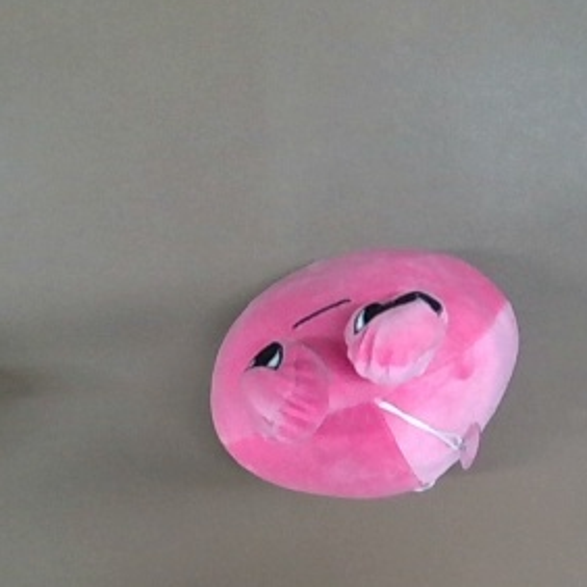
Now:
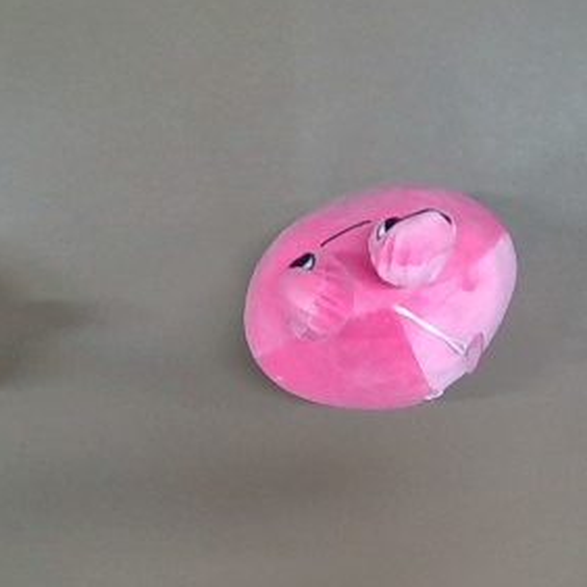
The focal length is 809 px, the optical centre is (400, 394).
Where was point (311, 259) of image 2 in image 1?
[278, 352]
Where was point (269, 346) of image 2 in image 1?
[238, 435]
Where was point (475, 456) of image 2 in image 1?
[472, 536]
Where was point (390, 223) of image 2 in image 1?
[370, 313]
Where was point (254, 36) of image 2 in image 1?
[222, 74]
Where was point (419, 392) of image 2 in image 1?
[407, 485]
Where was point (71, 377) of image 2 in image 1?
[25, 450]
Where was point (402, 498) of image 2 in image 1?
[392, 581]
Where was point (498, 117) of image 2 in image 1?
[497, 165]
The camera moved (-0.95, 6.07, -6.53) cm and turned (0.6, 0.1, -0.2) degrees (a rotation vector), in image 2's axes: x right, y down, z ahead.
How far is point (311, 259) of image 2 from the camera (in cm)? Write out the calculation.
Match in image 1: (278, 352)
Lens distortion: small
Without the rotation = (278, 352) rotated by (-0.6, -0.1, 0.2) degrees = (277, 360)
Shift in y = 360 - 259 = 101 px
Pixels from centre = 360 - 394 = -34 px
Depth = (focal length * move down - pixels from centre * move ahead) / shift = (809 * 6.07 - (-34) * (-6.53)) / 101 = (4910.63 - 222.02) / 101 = 4688.61 / 101 = 46.4 cm
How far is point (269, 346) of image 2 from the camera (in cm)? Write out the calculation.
Match in image 1: (238, 435)
Lens distortion: small
Without the rotation = (238, 435) rotated by (-0.6, -0.1, 0.2) degrees = (236, 443)
Shift in y = 443 - 346 = 97 px
Pixels from centre = 443 - 394 = 49 px
Depth = (focal length * move down - pixels from centre * move ahead) / shift = (809 * 6.07 - 49 * (-6.53)) / 97 = (4910.63 - (-319.97)) / 97 = 5230.6 / 97 = 53.9 cm
